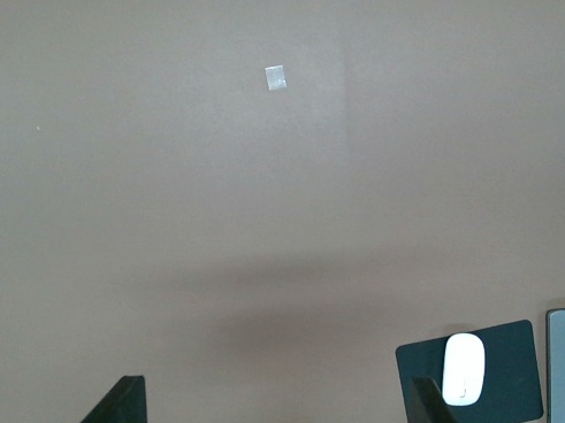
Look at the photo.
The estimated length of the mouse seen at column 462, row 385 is 109 mm.
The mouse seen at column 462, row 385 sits 651 mm from the camera.
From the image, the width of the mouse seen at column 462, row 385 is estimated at 58 mm.
